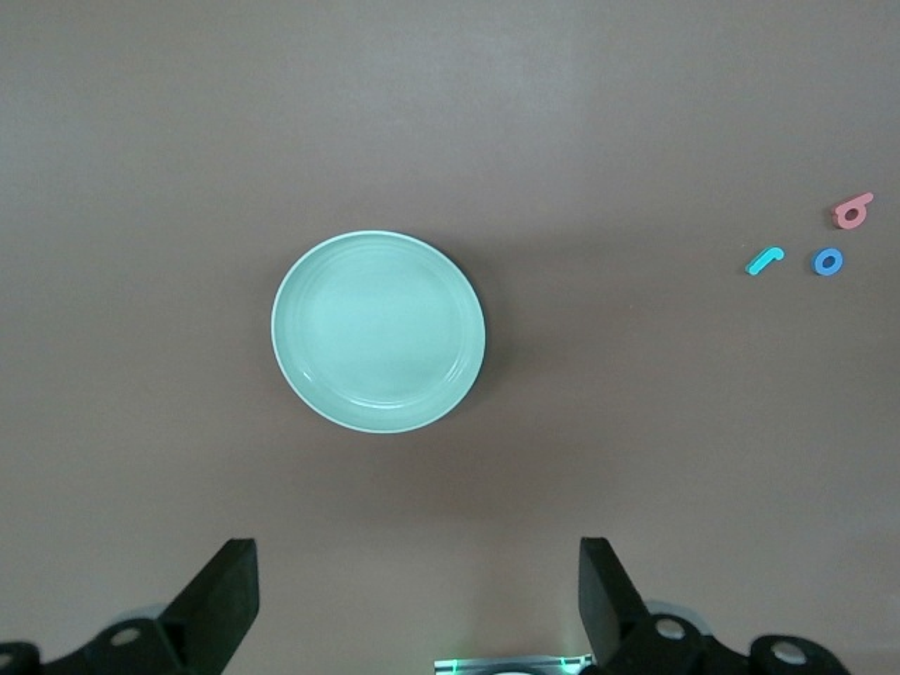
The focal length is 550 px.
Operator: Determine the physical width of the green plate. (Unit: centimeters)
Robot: 19.7
